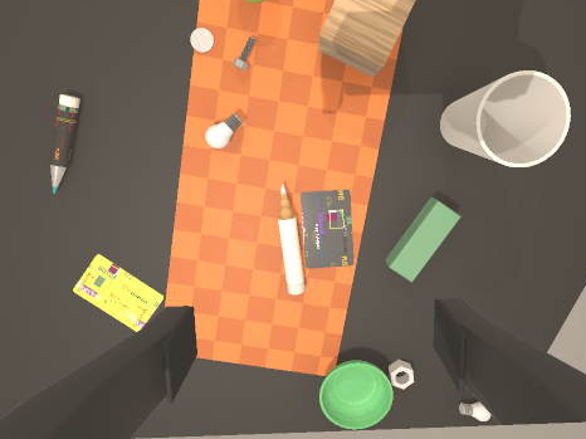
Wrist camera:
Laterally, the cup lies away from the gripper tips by 18.5 centimeters right.
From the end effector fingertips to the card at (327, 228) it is 27.7 centimeters.
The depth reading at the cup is 35.2 centimeters.
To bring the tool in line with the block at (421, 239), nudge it right.
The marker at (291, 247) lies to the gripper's left.
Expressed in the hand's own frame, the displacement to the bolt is 6.7 centimeters left, 14.6 centimeters up and 26.5 centimeters forward.
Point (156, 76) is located 34.2 centimeters from the end effector's fingertips.
